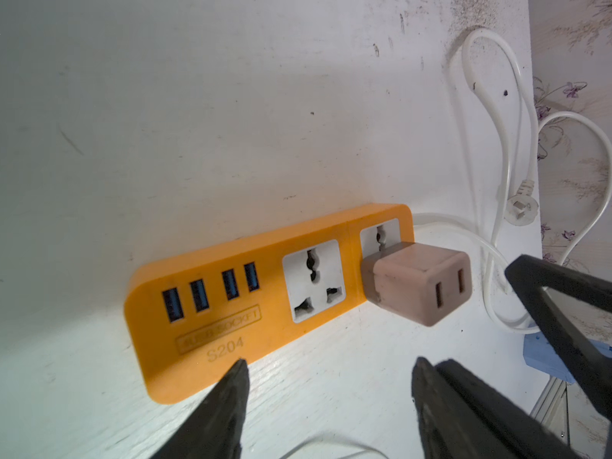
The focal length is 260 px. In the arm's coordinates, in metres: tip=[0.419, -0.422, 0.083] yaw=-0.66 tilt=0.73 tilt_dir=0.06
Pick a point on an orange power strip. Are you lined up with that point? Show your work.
Orange power strip: at (215, 318)
Where the gripper would land if it went straight down: (289, 334)
Offset right in the image ≈ -0.034 m
Offset up in the image ≈ 0.014 m
Image right, in the arm's axes = (cos(yaw), sin(yaw)) = (cos(-0.66), sin(-0.66)) = (0.790, -0.613)
Image up, in the arm's axes = (-sin(yaw), cos(yaw)) = (0.613, 0.790)
Move = offset right × image right + offset up × image up = -0.034 × (0.790, -0.613) + 0.014 × (0.613, 0.790) = (-0.018, 0.032) m
Target = tip + move = (0.419, -0.422) + (-0.018, 0.032) = (0.401, -0.390) m
Distance to move = √((-0.018)² + 0.032²) = 0.037 m
Lined up (within 0.02 m)? 0.037 ≥ 0.02, so no
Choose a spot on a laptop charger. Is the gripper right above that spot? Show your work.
Laptop charger: at (410, 285)
Where the gripper would land if it went straight down: (289, 334)
Offset right in the image ≈ 0.045 m
Offset up in the image ≈ 0.024 m
Image right, in the arm's axes = (cos(yaw), sin(yaw)) = (cos(-0.66), sin(-0.66)) = (0.790, -0.613)
Image up, in the arm's axes = (-sin(yaw), cos(yaw)) = (0.613, 0.790)
Move = offset right × image right + offset up × image up = 0.045 × (0.790, -0.613) + 0.024 × (0.613, 0.790) = (0.050, -0.009) m
Target = tip + move = (0.419, -0.422) + (0.050, -0.009) = (0.469, -0.431) m
Distance to move = √(0.050² + (-0.009)²) = 0.051 m
Lined up (within 0.02 m)? 0.051 ≥ 0.02, so no
